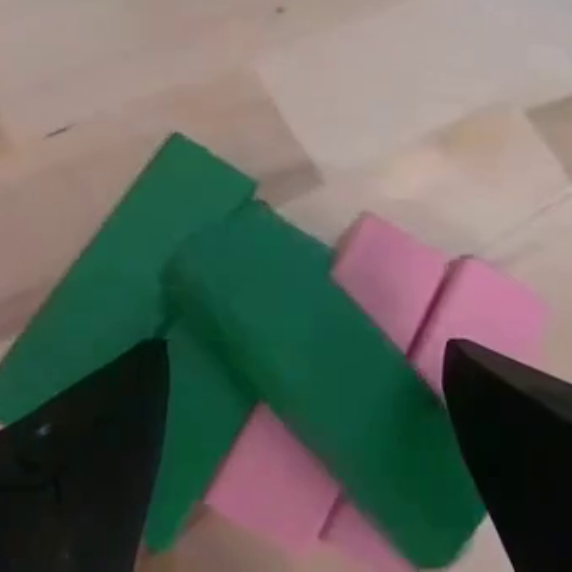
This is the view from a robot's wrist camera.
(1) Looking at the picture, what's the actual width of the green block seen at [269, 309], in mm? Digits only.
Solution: 27
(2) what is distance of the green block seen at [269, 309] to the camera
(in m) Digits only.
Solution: 0.115
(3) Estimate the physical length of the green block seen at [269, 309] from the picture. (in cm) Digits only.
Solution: 8.0
